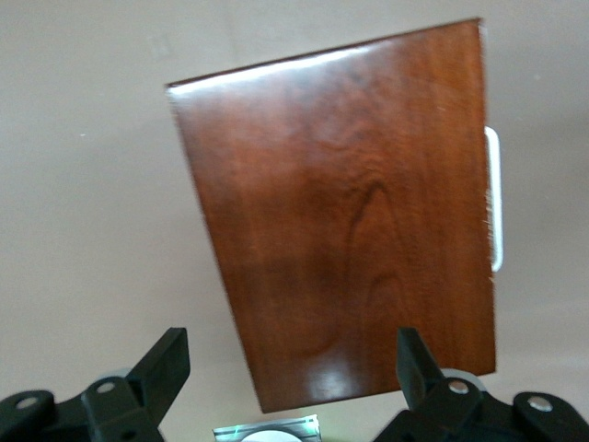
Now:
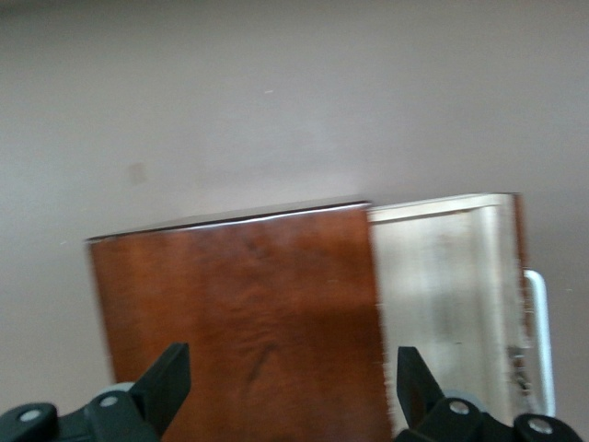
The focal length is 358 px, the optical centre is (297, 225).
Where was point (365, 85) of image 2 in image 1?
out of view
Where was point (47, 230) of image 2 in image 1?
[62, 122]
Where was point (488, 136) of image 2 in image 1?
out of view
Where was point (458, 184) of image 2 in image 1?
[510, 37]
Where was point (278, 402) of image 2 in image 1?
[382, 241]
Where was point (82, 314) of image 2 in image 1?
[117, 212]
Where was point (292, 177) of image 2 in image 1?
[337, 39]
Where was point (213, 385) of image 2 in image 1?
[317, 231]
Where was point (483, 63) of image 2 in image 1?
out of view
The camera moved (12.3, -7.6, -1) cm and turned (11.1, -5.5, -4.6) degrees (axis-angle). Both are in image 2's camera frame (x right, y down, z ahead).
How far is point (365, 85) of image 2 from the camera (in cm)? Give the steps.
Match in image 1: out of view, so can't triangulate
Depth by eye: about 48.7 cm
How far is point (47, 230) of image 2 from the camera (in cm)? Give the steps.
Match in image 1: (62, 122)
Lens distortion: small
Corrected for the turn = (62, 122) rotated by (-11.1, 5.5, 4.6) degrees = (122, 182)
Disparity in x = 122 - 47 = 75 px
Pixels from centre = 122 - 297 = -175 px
Depth = (focal length * move right - pixels from centre * move ahead) / disparity = (358 * 12.3 - (-175) * (-1)) / 75 = (4403.4 - 175) / 75 = 4228.4 / 75 = 56.4 cm
